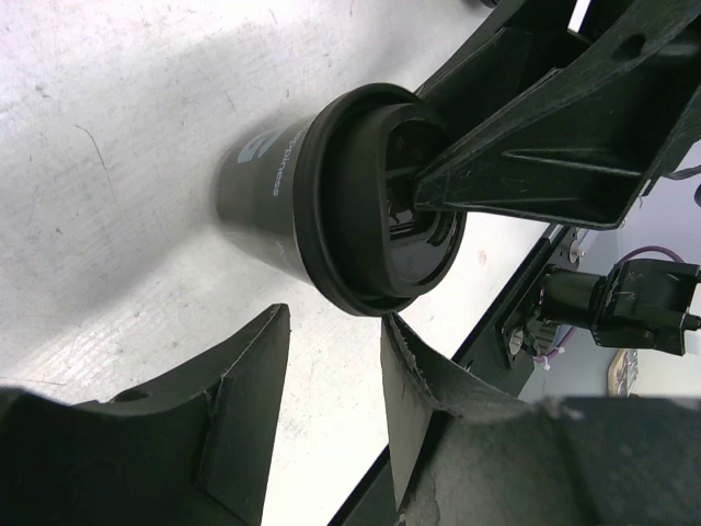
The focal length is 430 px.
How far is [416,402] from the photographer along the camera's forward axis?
0.07m

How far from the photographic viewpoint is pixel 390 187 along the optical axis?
0.497 feet

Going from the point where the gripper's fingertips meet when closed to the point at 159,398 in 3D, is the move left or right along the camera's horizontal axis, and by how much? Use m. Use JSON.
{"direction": "left", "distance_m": 0.027}

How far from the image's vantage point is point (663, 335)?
0.38 metres

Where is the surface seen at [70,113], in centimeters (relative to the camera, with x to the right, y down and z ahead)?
(-11.1, -6.2, 17.1)

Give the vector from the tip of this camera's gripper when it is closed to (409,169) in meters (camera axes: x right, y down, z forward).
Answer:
(0.027, -0.053, 0.007)

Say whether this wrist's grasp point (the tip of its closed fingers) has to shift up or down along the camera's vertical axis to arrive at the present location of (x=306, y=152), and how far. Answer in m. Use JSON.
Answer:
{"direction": "up", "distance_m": 0.054}

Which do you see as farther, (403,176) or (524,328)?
(524,328)

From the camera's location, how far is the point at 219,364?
0.09 m

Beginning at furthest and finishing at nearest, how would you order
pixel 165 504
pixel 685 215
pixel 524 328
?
pixel 685 215 → pixel 524 328 → pixel 165 504

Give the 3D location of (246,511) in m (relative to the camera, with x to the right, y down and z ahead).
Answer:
(-0.022, 0.054, 0.095)

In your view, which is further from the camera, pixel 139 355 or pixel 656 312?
pixel 656 312

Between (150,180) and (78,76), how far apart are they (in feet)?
0.16

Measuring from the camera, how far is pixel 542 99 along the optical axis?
5.56 inches

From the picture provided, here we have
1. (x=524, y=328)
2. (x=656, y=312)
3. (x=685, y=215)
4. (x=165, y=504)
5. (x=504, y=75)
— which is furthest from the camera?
(x=685, y=215)

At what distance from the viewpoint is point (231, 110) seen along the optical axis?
0.710ft

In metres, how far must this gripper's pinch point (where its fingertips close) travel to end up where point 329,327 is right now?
0.14

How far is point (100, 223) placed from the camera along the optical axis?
7.24 inches

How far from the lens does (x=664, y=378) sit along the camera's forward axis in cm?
90.7

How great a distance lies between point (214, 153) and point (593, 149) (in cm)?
16.7

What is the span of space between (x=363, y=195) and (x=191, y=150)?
0.11m

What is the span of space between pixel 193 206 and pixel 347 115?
0.10 meters

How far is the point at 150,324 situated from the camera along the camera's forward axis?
0.20 meters

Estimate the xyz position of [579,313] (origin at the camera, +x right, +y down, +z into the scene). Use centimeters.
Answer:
(24.3, 4.8, 44.8)

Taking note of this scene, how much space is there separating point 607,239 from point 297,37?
605mm

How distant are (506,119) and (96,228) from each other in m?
0.17

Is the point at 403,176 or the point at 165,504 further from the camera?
the point at 403,176
